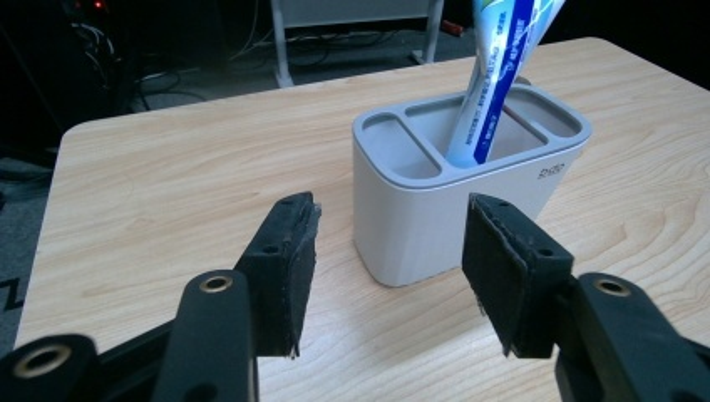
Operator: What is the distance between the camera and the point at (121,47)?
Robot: Around 1555 mm.
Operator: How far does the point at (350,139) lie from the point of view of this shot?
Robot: It's 402 mm away.
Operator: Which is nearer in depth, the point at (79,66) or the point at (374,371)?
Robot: That would be the point at (374,371).
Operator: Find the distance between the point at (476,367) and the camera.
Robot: That's 240 mm.
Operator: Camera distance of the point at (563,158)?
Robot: 227 mm.
